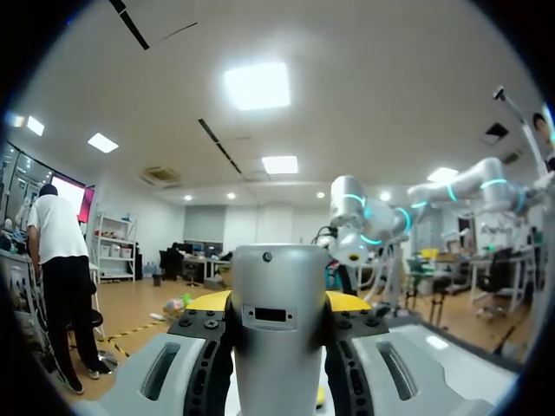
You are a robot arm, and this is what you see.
Prompt: how far away is the probe at (280,347) from the spot at pixel (422,252)
Response: around 5.14 meters

Prompt: how far away is the spot at pixel (376,205) from the spot at pixel (154,211)
Response: around 5.47 meters

Prompt: how far away is the spot at pixel (316,143) from the spot at pixel (385,154)
Response: around 1.23 meters

Prompt: how far away is the spot at pixel (212,141) from the spot at pixel (256,59)
Response: around 1.58 meters

Prompt: Find the distance between the probe at (280,347) and the camera.
Response: around 0.07 meters

